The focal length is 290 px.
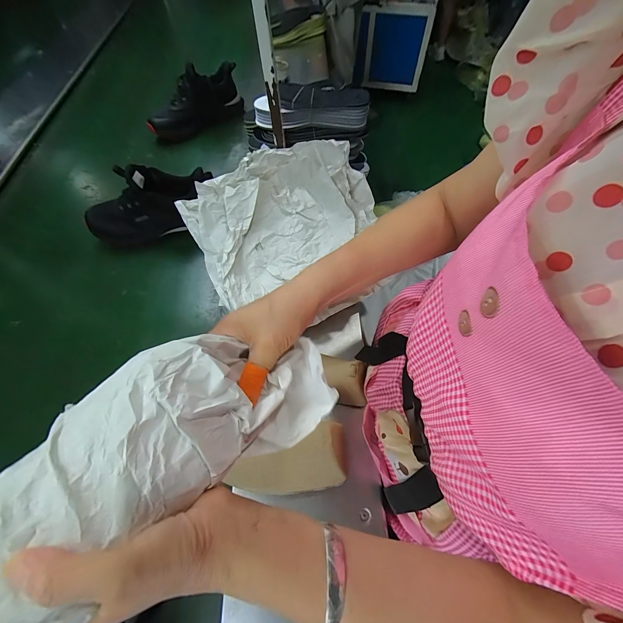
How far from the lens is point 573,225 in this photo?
152 millimetres

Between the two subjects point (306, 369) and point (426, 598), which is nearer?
point (426, 598)

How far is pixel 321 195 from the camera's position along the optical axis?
0.605m

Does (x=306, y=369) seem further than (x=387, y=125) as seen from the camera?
No

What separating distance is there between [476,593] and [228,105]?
1180mm

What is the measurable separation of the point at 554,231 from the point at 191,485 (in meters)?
0.273

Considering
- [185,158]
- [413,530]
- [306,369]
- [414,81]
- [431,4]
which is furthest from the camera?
[414,81]

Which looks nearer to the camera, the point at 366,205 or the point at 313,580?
the point at 313,580

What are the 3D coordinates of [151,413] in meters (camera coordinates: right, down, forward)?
(-0.108, 0.069, 0.197)

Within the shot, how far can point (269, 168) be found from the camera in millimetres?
613

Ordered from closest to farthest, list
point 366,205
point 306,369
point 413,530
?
1. point 306,369
2. point 413,530
3. point 366,205

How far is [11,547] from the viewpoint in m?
0.160

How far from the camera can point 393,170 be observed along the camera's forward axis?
2.044 m

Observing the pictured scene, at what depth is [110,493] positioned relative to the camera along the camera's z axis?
0.588ft

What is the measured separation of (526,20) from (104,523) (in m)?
0.383

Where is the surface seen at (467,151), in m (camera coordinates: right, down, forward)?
(1.082, -1.107, 2.015)

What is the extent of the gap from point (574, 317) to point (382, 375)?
264 mm

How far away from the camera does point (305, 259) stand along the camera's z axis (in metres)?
0.576

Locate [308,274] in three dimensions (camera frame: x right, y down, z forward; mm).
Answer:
(-2, -34, 269)

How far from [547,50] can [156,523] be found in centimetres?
36.4

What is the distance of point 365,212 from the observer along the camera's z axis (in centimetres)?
59.3

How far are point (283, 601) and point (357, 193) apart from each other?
1.948ft

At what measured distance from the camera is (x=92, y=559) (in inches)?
6.23
